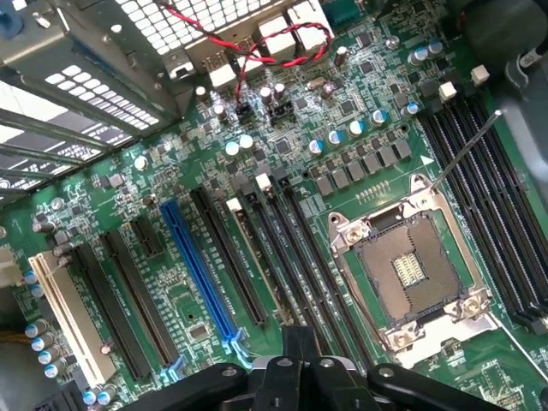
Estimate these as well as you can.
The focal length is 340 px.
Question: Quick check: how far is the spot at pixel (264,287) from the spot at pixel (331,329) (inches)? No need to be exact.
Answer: 2

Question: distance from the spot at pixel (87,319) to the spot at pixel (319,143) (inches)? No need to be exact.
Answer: 7

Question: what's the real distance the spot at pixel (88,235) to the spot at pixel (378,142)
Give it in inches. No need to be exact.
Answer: 7

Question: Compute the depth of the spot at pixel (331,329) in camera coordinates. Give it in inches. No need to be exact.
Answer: 8

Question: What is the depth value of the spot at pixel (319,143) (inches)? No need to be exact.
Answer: 8

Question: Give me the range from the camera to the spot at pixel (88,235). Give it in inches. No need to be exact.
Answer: 8

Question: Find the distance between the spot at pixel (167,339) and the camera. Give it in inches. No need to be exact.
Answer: 8

